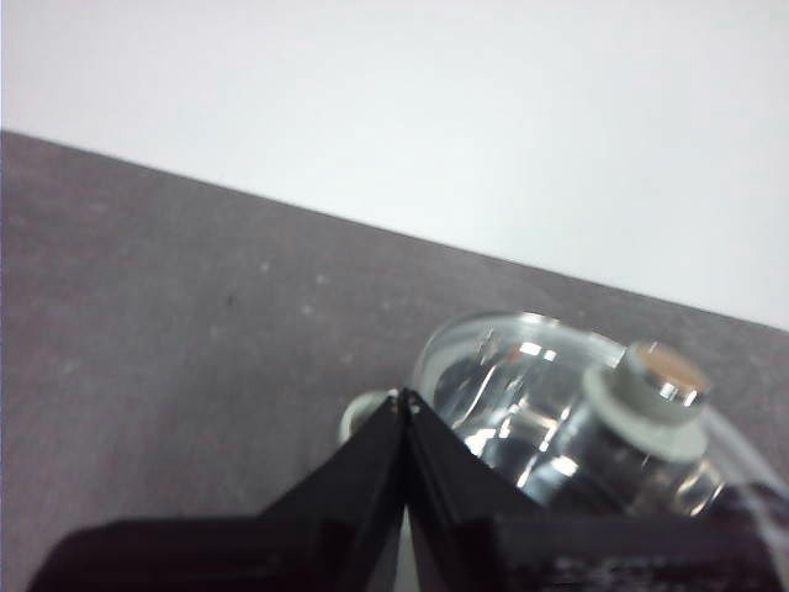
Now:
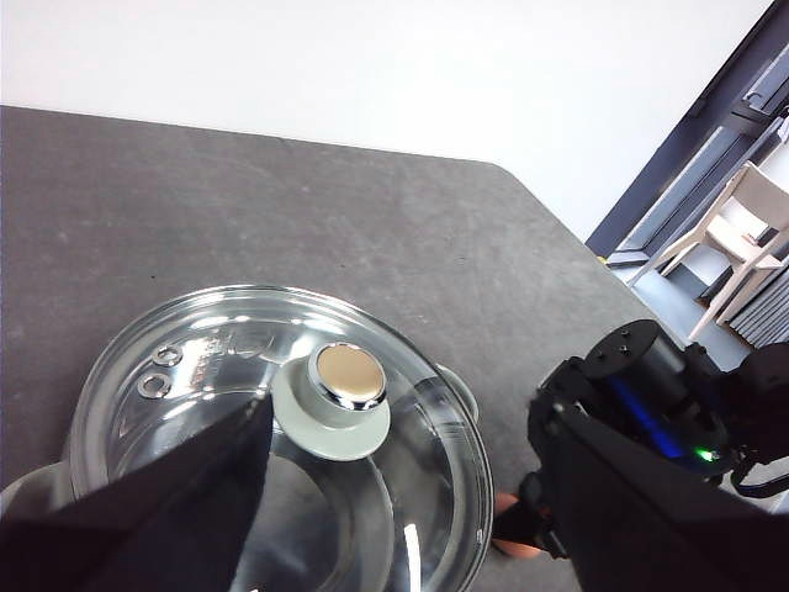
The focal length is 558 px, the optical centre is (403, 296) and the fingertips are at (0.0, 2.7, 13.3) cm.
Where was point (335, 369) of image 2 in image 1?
[654, 359]
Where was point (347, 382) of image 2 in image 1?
[668, 376]
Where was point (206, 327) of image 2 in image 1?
[521, 352]
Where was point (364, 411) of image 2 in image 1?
[682, 408]
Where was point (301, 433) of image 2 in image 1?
[615, 418]
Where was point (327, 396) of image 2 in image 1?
[646, 383]
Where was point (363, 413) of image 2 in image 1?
[683, 408]
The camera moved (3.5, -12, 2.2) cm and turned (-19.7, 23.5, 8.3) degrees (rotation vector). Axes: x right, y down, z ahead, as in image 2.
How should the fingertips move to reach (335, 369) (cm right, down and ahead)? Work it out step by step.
Same point in image 1: (654, 359)
Lens distortion: small
With the camera's turn undone = (654, 359) rotated by (19.7, -23.5, -8.3) degrees = (404, 147)
Disparity in y = 147 - 369 = -222 px
Pixels from centre = 147 - 296 = -149 px
Depth = (focal length × move down - pixels from centre × move ahead) / disparity = (558 × (-12) - (-149) × 2.2) / (-222) = (-6696 - (-327.8)) / (-222) = -6368.2 / (-222) = 28.7 cm
Right of the camera = (x - centre x) × depth / focal length = (335 - 403) × 28.7 / 558 = -3.5 cm
Down from the camera = (y - centre y) × depth / focal length = (369 - 296) × 28.7 / 558 = 3.8 cm
Offset = (right, down, depth) - fingertips = (-3.5, 3.8, 28.7) - (0.0, 2.7, 13.3) = (-3.5, 1.1, 15.4) cm
If I closed now, would that point be between the fingertips? no
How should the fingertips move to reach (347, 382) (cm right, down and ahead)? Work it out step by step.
Same point in image 1: (668, 376)
Lens distortion: small
With the camera's turn undone = (668, 376) rotated by (19.7, -23.5, -8.3) degrees = (417, 161)
Disparity in y = 161 - 382 = -221 px
Pixels from centre = 161 - 296 = -135 px
Depth = (focal length × move down - pixels from centre × move ahead) / disparity = (558 × (-12) - (-135) × 2.2) / (-221) = (-6696 - (-297)) / (-221) = -6399 / (-221) = 29.0 cm
Right of the camera = (x - centre x) × depth / focal length = (347 - 403) × 29.0 / 558 = -2.9 cm
Down from the camera = (y - centre y) × depth / focal length = (382 - 296) × 29.0 / 558 = 4.5 cm
Offset = (right, down, depth) - fingertips = (-2.9, 4.5, 29.0) - (0.0, 2.7, 13.3) = (-2.9, 1.8, 15.7) cm
If I closed now, would that point be between the fingertips? no
